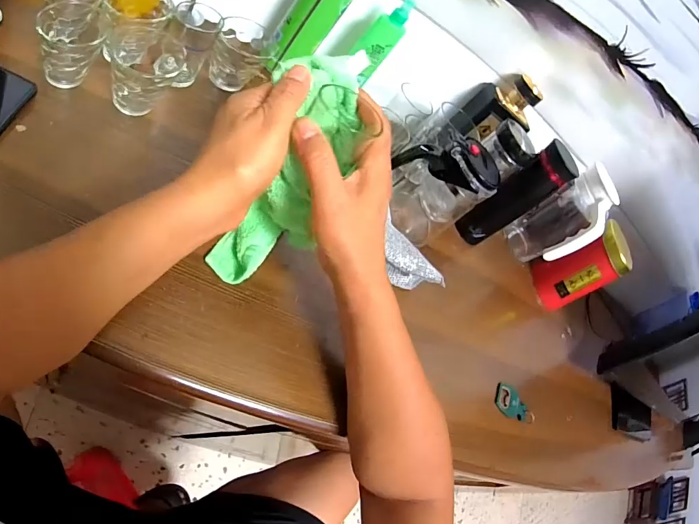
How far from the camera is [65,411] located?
0.843m

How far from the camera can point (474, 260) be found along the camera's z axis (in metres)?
0.686

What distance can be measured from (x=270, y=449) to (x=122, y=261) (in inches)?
42.65

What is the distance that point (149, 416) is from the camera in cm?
90.4

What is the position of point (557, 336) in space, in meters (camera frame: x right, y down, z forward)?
(0.419, 0.151, 0.761)

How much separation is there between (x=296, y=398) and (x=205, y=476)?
2.793 feet

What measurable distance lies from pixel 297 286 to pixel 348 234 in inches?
4.95

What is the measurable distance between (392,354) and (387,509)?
0.499 ft

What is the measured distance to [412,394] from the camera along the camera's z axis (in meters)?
0.353

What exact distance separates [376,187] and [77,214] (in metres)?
0.258

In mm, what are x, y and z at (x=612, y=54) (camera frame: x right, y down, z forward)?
(438, -297, 516)

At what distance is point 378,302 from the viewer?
0.343m

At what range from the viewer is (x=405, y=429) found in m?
0.350

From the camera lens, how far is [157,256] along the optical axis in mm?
267

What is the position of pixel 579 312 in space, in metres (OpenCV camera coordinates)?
(0.534, 0.121, 0.867)

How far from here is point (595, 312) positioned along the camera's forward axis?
91.8 centimetres

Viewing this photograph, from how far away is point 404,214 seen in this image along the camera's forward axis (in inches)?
25.53
